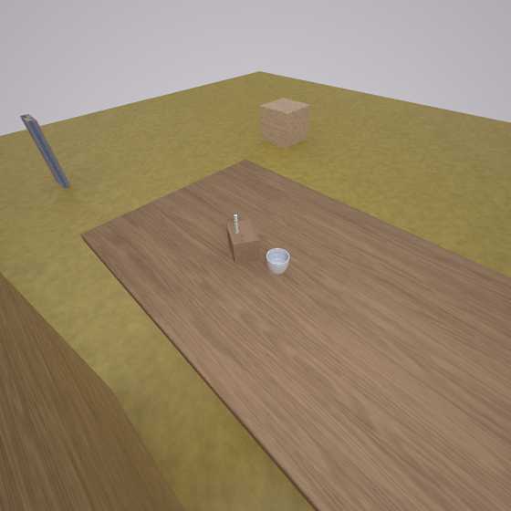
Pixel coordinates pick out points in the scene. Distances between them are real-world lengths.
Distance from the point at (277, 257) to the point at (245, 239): 0.10 meters
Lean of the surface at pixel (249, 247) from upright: 0 deg
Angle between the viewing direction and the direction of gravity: 46 deg
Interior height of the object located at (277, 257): 0.04 meters
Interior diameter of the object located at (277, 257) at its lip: 0.05 meters
